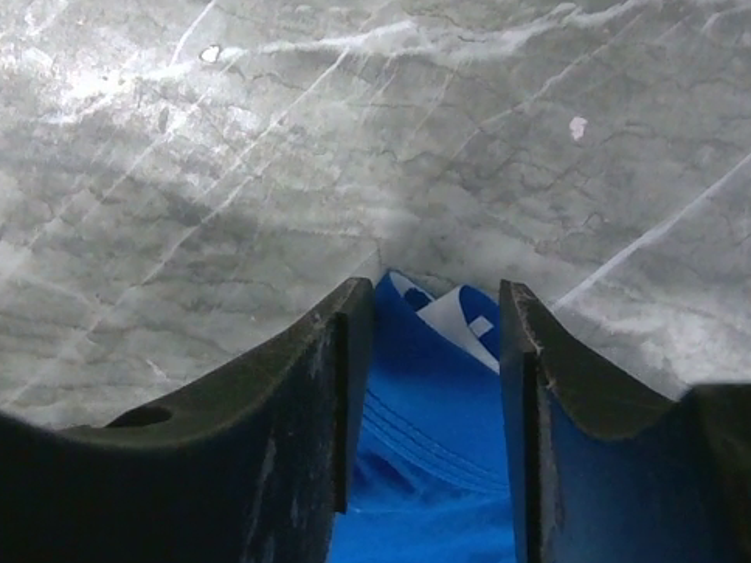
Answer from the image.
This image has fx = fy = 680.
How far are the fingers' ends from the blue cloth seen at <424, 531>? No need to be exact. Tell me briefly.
About 7cm from the blue cloth seen at <424, 531>.
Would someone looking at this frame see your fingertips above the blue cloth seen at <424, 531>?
Yes.
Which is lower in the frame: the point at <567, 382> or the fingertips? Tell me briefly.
In the frame, the point at <567, 382> appears lower than the fingertips.
